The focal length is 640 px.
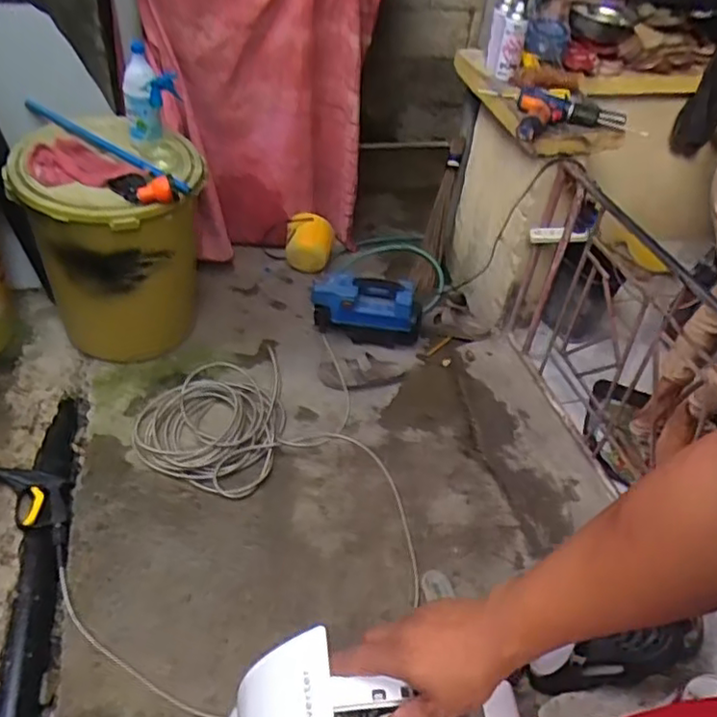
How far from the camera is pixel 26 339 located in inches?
72.51

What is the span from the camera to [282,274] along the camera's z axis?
2226mm

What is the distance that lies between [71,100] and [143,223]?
0.488 metres

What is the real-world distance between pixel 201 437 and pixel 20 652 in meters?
0.603

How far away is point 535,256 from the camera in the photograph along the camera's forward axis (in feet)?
5.935

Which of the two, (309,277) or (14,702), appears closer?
(14,702)

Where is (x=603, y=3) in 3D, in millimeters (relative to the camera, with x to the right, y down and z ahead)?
(709, -1025, 1856)

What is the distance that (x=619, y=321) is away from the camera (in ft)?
6.875

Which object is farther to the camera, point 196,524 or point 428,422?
point 428,422

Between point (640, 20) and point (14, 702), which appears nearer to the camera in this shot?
point (14, 702)

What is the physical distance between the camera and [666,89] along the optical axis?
6.273ft

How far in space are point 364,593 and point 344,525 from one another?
0.593 ft

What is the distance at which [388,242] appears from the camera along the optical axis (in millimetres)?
2419

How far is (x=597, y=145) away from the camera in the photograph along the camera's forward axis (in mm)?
1642

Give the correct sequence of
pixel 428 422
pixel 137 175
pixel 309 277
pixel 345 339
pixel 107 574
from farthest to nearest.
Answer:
1. pixel 309 277
2. pixel 345 339
3. pixel 428 422
4. pixel 137 175
5. pixel 107 574

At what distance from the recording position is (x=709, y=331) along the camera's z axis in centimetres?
150.4

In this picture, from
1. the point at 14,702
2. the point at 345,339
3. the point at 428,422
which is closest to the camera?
the point at 14,702

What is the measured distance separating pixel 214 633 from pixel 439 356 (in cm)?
105.0

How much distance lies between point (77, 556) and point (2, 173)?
2.981 feet

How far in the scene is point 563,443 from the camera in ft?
5.566

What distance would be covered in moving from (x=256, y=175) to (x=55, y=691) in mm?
1512

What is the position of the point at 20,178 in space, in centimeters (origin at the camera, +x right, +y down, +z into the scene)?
(-77.7, -41.4, 149.2)

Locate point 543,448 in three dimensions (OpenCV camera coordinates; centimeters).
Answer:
(48.9, 23.7, 170.0)
